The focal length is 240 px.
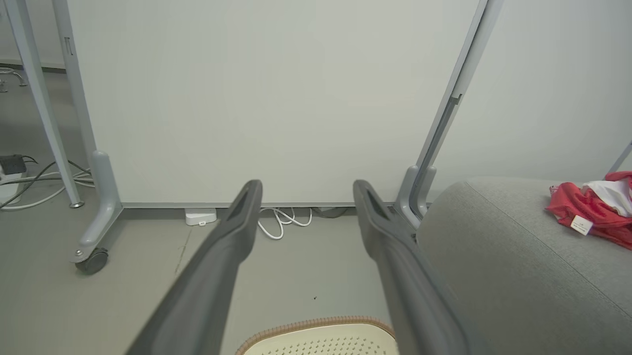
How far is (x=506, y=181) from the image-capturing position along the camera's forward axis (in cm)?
57.2

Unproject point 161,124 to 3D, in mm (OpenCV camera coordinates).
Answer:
(-393, -116, 606)

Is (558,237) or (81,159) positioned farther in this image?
(81,159)

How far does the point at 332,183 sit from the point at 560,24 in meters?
0.854

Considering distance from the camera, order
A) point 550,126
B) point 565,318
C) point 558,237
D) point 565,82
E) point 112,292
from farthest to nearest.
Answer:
1. point 550,126
2. point 565,82
3. point 112,292
4. point 558,237
5. point 565,318

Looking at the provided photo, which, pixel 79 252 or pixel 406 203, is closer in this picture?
pixel 79 252

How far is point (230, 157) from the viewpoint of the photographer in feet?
2.263

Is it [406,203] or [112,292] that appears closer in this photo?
[112,292]

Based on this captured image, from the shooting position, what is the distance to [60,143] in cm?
67.3

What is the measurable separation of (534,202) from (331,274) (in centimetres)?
50.8

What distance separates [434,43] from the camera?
2.148ft

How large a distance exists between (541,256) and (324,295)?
1.515 ft

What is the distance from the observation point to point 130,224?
714 millimetres

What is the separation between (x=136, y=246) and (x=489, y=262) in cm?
85.7

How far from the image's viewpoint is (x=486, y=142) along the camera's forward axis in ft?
2.857

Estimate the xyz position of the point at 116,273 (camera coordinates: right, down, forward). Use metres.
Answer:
(-0.490, 0.255, 0.573)

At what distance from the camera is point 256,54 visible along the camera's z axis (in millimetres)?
576

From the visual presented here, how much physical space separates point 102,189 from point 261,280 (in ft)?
1.627

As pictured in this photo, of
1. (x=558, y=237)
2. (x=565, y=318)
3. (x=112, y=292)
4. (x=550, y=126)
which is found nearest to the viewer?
(x=565, y=318)

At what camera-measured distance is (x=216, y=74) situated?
57.7 cm

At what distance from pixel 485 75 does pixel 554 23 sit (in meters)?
0.249

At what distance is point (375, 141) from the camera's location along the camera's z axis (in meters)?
0.772

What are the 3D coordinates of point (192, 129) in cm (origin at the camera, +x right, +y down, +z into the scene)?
(-32.2, -10.6, 63.0)
